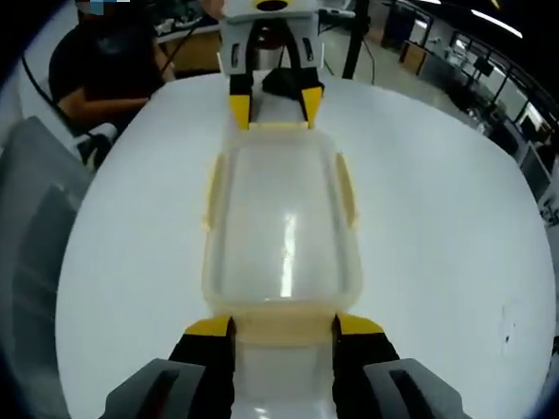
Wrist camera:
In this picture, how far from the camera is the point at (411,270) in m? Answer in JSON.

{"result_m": 0.146}

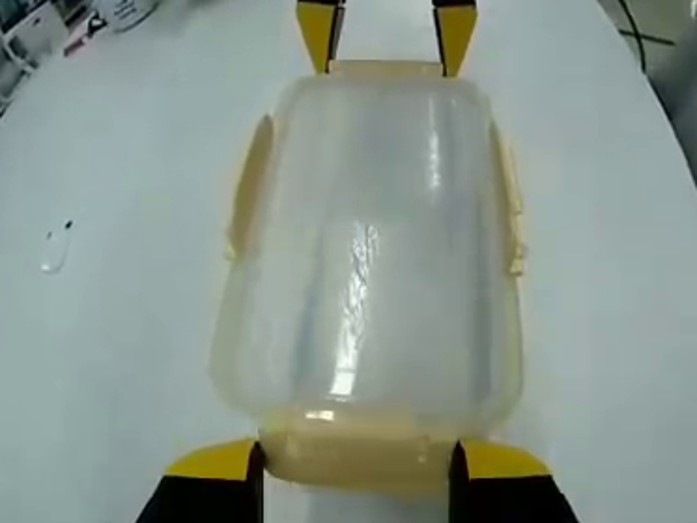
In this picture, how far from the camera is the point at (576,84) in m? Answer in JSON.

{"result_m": 0.296}

